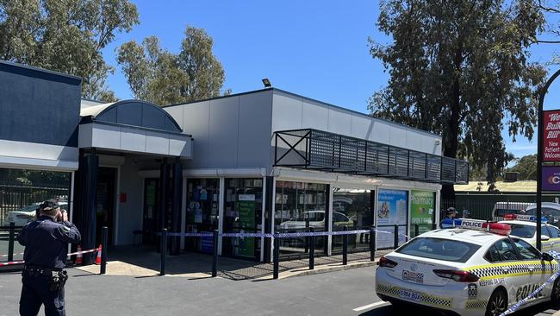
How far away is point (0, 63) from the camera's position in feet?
36.6

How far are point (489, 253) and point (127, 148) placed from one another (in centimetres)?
897

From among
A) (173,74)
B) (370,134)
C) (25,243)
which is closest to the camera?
(25,243)

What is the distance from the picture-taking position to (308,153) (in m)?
12.8

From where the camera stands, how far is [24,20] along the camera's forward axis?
26141 millimetres

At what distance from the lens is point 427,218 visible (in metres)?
19.9

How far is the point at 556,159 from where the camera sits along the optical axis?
11.4 m

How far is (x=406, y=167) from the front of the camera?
55.5ft

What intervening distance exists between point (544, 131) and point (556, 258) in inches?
123

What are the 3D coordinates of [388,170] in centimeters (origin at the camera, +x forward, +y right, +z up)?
(1567, 346, -40)

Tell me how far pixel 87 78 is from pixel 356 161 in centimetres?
2263

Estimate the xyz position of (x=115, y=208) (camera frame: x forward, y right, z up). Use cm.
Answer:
(1594, -534, -164)

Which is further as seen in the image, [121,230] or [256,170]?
[121,230]

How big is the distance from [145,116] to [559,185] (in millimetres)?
10577

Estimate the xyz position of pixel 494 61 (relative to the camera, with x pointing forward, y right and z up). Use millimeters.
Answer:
(28219, 12325, 5530)

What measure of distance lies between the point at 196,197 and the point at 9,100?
5.80 metres

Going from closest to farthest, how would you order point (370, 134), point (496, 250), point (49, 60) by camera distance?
point (496, 250) → point (370, 134) → point (49, 60)

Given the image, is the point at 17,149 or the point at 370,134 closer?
the point at 17,149

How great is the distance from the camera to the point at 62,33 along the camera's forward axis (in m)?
27.8

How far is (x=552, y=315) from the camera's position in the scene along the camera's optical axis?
26.9 feet

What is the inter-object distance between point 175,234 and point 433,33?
22.1 meters

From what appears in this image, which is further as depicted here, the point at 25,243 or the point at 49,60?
the point at 49,60

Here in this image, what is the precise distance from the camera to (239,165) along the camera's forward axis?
13664 mm
